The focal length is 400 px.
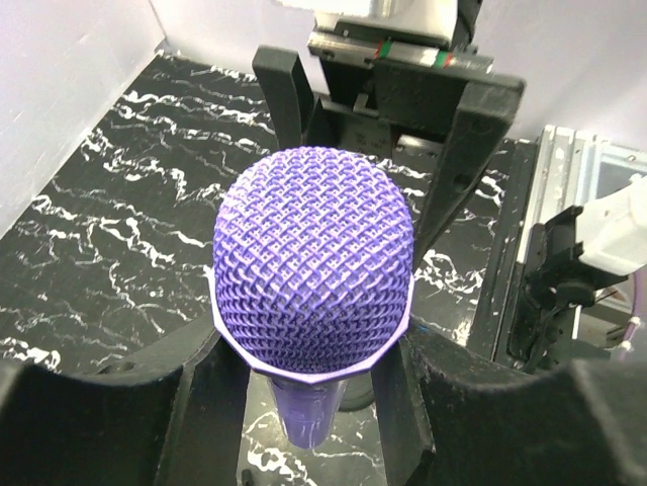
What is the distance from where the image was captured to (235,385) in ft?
0.135

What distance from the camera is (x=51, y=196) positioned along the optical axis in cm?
64.7

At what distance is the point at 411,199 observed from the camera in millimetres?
599

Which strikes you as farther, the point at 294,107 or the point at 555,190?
the point at 555,190

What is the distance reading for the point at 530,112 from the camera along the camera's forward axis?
625 mm

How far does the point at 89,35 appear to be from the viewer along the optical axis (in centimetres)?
65.8

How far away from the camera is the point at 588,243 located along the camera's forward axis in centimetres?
37.7

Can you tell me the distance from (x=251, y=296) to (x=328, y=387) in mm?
45

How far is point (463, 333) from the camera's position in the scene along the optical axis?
0.506m

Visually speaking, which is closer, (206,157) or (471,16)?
(471,16)

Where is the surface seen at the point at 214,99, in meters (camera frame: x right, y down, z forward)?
(-0.186, -0.268, 0.724)

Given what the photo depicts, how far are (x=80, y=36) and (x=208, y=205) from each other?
356 millimetres

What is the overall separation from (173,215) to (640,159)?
0.729 m

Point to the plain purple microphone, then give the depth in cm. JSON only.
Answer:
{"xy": [314, 258], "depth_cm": 7.4}

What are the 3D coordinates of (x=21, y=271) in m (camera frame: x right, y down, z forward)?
(-0.441, 0.038, 0.587)

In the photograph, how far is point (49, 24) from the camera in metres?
0.591

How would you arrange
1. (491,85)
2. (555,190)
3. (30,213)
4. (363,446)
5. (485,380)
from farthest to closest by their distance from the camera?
(30,213), (555,190), (491,85), (363,446), (485,380)

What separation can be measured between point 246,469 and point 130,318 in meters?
0.545
